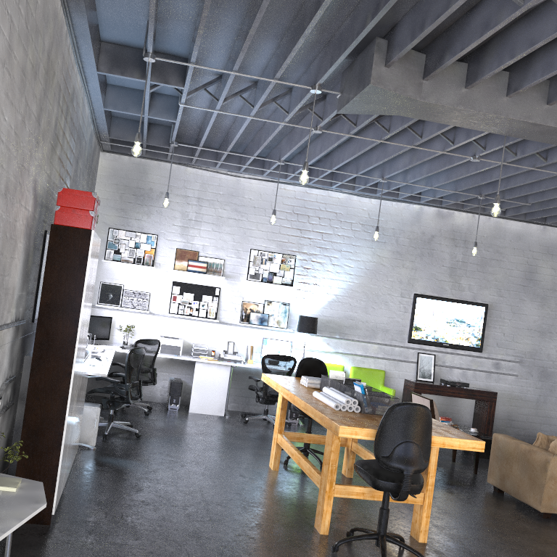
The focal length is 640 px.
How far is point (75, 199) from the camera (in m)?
4.47
